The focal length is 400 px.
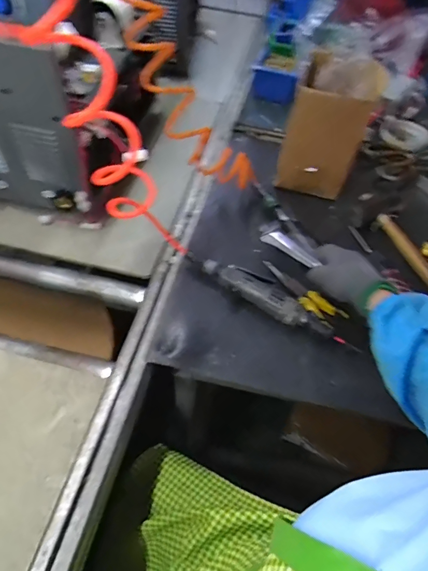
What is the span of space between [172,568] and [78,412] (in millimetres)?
267

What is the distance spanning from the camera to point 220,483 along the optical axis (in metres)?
0.633

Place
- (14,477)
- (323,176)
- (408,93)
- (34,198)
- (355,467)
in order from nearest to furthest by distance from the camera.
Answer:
1. (14,477)
2. (34,198)
3. (323,176)
4. (408,93)
5. (355,467)

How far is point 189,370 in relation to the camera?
593mm

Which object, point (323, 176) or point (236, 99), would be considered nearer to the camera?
point (323, 176)

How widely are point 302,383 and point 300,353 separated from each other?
0.045 m

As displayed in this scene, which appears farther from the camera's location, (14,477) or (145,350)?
(145,350)

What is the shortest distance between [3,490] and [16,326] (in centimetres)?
40.0

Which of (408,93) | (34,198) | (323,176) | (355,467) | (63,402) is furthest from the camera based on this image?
(355,467)

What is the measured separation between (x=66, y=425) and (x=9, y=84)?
48.1cm

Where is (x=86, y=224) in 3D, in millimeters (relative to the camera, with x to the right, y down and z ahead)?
(-236, -113, 739)

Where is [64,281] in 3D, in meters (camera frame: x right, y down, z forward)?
(-0.261, -0.008, 0.698)

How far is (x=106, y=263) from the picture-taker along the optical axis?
72.7 cm

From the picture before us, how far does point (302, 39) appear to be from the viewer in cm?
95.7

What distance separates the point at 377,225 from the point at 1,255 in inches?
27.41

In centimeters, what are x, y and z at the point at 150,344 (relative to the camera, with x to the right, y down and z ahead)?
(-9.7, 9.0, 61.3)

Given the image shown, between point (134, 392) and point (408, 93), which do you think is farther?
point (408, 93)

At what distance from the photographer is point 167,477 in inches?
25.97

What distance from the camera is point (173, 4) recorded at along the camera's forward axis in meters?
1.018

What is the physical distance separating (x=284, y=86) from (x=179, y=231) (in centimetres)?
45.3

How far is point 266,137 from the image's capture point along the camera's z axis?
0.922 m

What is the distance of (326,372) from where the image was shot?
0.593 metres

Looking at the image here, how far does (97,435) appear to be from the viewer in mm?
535
